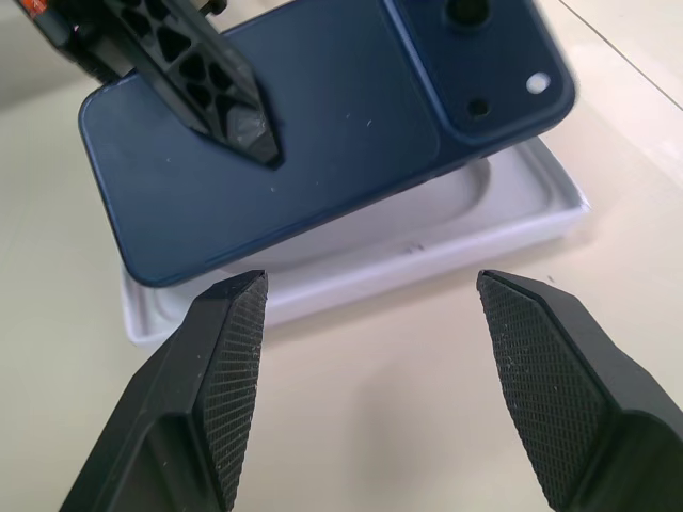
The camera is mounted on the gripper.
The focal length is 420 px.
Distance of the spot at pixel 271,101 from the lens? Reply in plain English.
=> From the lens, the spot at pixel 271,101 is about 12.7cm away.
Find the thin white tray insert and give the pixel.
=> 352,272
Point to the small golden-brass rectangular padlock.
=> I can't see the small golden-brass rectangular padlock here.
